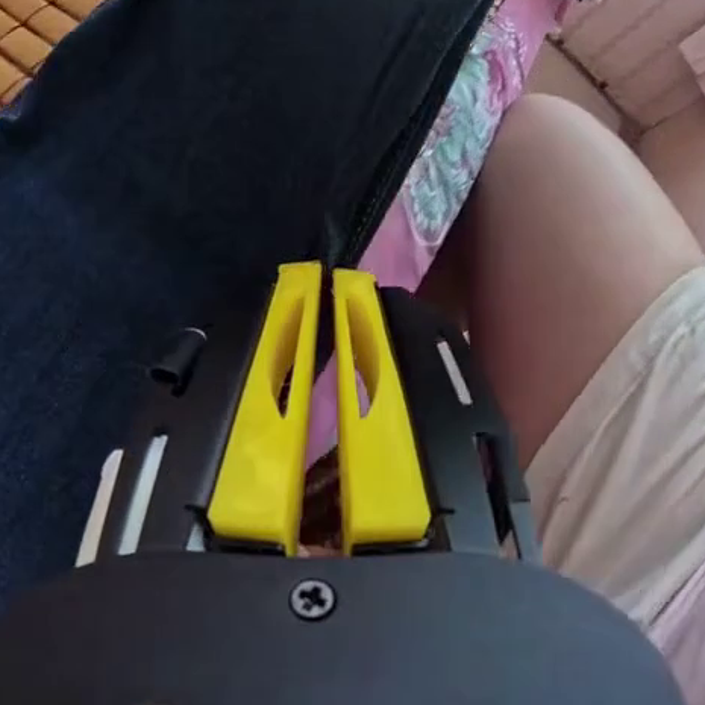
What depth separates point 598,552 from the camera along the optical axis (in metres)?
0.19

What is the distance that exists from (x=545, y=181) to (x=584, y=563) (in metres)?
0.25

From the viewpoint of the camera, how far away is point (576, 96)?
3.999ft

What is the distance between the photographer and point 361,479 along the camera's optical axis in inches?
2.89

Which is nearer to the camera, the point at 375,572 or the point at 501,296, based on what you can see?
the point at 375,572

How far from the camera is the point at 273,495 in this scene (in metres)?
0.07

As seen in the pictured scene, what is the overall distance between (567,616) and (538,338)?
0.737ft

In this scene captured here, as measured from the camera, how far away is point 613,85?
121.4 centimetres

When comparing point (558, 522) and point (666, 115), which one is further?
point (666, 115)

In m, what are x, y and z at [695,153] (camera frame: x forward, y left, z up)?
(1.018, -1.127, 0.571)

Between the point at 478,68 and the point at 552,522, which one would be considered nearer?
the point at 552,522

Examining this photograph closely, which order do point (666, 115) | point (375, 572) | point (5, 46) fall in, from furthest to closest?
point (666, 115) → point (5, 46) → point (375, 572)

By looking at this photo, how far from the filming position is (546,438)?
0.23 m

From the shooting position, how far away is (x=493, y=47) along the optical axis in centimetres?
30.6

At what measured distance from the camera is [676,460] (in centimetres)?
17.9

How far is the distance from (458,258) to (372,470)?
0.29 m

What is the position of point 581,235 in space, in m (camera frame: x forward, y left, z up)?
(0.248, -0.150, 0.070)

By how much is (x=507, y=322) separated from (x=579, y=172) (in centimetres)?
12.1

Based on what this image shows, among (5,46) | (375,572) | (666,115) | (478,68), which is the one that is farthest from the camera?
(666,115)

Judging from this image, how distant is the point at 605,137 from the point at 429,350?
0.31 metres

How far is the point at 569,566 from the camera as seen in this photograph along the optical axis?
19.4 cm

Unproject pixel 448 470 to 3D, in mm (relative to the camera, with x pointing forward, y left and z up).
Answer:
(74, -17, -21)

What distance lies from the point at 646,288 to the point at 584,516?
0.435ft
